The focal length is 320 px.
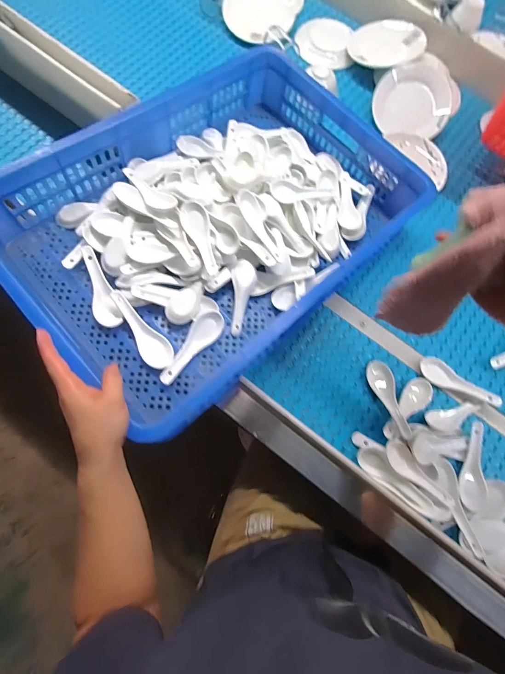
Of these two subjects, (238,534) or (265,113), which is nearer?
(238,534)

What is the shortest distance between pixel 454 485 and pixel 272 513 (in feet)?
0.919

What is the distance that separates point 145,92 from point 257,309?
54.1 cm

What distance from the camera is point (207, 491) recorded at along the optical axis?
4.301 ft

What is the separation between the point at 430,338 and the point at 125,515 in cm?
52.4

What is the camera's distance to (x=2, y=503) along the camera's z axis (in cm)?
120.5

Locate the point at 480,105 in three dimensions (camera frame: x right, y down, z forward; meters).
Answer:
(0.499, -0.506, 0.703)

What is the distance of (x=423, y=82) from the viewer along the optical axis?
66.9cm

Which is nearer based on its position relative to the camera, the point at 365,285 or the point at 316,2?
the point at 365,285

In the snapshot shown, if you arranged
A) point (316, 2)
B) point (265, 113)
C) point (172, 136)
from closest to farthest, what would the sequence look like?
1. point (172, 136)
2. point (265, 113)
3. point (316, 2)

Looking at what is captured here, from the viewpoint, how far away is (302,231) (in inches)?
21.40

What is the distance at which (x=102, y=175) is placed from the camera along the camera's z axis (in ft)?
1.734

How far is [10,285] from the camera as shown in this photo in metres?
0.378

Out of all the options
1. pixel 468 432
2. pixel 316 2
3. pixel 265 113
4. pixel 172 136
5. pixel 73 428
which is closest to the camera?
pixel 73 428

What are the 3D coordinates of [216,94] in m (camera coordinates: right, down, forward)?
(-0.064, -0.434, 0.575)

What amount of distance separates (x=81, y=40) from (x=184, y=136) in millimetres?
386

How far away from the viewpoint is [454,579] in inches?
17.60

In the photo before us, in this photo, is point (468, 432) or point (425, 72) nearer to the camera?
point (468, 432)

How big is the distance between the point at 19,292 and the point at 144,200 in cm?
22.3

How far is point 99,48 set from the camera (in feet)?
2.256

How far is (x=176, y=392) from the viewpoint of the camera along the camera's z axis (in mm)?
448

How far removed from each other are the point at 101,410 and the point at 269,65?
65.5 cm

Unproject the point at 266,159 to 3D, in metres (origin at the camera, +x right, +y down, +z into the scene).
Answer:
(0.025, -0.329, 0.597)
